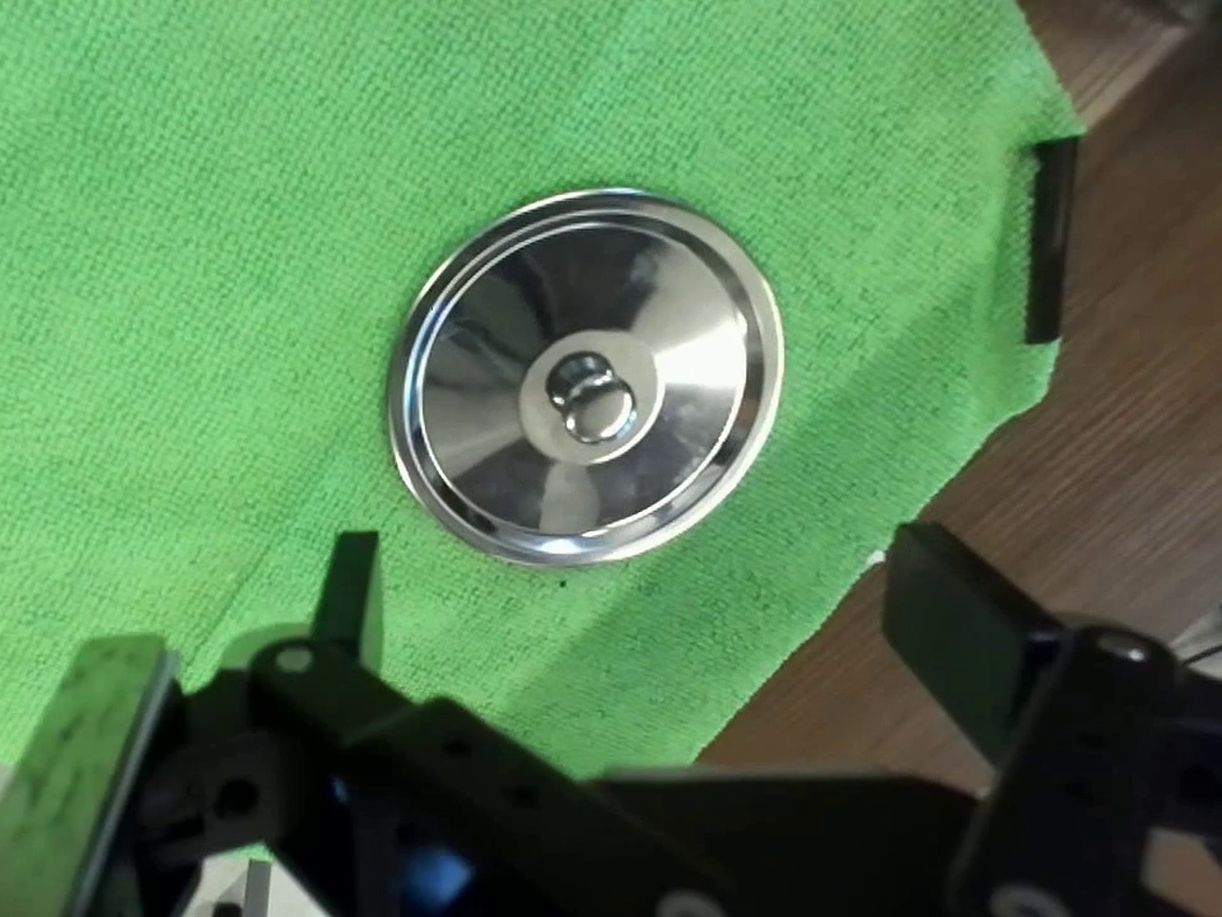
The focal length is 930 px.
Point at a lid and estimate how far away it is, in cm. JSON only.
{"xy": [586, 373], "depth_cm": 22.1}
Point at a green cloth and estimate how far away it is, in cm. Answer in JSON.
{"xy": [65, 227], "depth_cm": 19.3}
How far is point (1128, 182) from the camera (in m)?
0.22
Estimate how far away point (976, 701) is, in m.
0.14
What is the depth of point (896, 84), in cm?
20.4
